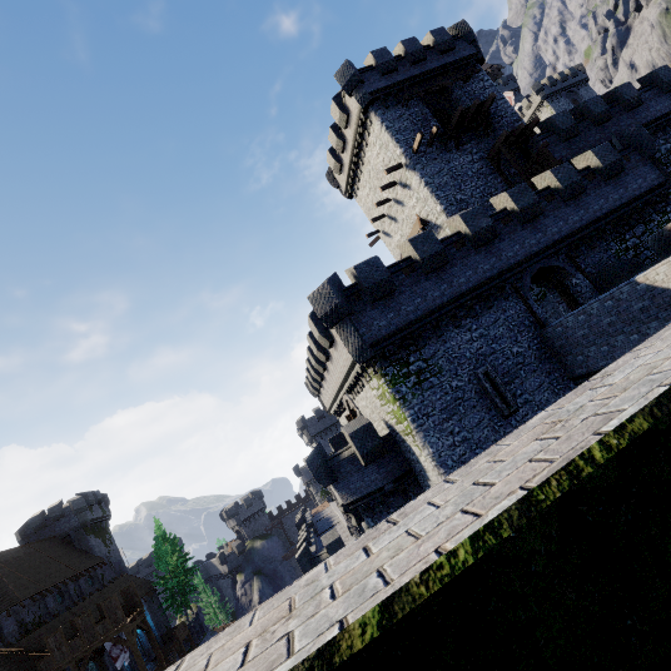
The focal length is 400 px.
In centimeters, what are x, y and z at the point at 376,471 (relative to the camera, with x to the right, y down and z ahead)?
(214, 691, 2002)

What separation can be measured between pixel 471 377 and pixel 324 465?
9.24 m

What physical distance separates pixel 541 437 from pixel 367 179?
112 feet

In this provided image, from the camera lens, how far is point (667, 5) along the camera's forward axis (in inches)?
2902

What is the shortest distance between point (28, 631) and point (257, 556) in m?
36.8

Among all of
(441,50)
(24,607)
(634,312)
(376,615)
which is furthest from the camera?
(24,607)

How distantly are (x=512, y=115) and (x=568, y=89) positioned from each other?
5445 centimetres

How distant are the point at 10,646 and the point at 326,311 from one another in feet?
123

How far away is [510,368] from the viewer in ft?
59.4

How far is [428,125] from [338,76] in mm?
7068

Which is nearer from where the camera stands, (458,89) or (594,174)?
(594,174)

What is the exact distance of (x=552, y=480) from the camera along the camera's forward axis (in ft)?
4.36

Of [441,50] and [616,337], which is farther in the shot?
[441,50]

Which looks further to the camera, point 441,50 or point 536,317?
point 441,50

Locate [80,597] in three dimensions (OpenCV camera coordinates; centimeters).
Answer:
(-2687, 2791, 4289)

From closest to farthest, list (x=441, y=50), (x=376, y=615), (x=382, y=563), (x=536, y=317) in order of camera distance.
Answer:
(x=376, y=615) < (x=382, y=563) < (x=536, y=317) < (x=441, y=50)

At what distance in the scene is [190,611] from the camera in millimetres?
53199

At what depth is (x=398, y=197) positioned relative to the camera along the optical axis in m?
30.1

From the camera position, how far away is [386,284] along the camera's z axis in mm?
17918

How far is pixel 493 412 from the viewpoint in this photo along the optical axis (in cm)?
1741

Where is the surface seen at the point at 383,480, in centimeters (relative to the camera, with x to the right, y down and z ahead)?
(250, 729, 1982)

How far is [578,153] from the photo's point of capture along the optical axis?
83.4 feet

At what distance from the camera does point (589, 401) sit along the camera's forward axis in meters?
1.95
